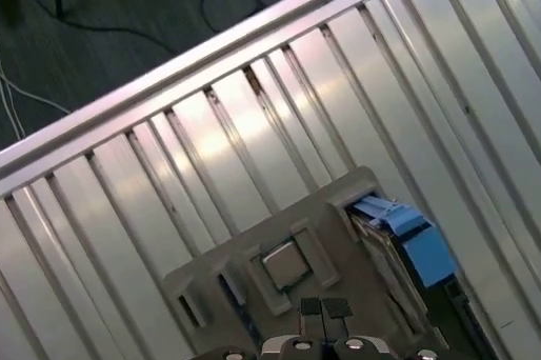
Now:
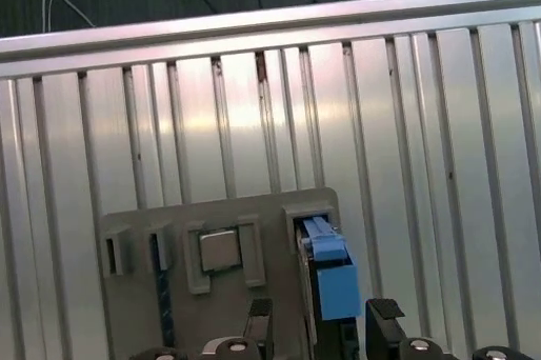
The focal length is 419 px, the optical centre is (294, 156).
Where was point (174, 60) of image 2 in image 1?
[169, 106]
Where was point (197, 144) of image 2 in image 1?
[223, 176]
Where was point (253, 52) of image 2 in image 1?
[240, 69]
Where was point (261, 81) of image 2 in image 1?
[258, 93]
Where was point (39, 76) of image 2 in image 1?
[50, 172]
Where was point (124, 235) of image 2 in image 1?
[191, 287]
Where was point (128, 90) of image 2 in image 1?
[138, 150]
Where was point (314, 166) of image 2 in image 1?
[339, 152]
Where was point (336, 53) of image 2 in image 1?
[317, 39]
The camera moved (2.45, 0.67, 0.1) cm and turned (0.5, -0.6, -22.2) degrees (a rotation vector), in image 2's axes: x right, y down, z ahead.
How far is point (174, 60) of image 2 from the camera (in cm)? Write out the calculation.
Match in image 1: (169, 106)
Lens distortion: small
Corrected for the turn = (169, 106) rotated by (-0.5, 0.6, 22.2) degrees = (201, 67)
Parallax in x = 201 − 174 = 27 px
Pixels from centre = 201 − 294 = -93 px
Depth = (focal length × move right − pixels from centre × move ahead) ÷ parallax = (419 × 2.45 − (-93) × 0.1) ÷ 27 = (1026.55 − (-9.3)) ÷ 27 = 1035.85 ÷ 27 = 38.4 cm
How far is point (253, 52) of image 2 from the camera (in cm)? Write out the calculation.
Match in image 1: (240, 69)
Lens distortion: small
Corrected for the turn = (240, 69) rotated by (-0.5, 0.6, 22.2) degrees = (280, 60)
Parallax in x = 280 − 253 = 27 px
Pixels from centre = 280 − 294 = -14 px
Depth = (focal length × move right − pixels from centre × move ahead) ÷ parallax = (419 × 2.45 − (-14) × 0.1) ÷ 27 = (1026.55 − (-1.4)) ÷ 27 = 1027.95 ÷ 27 = 38.1 cm
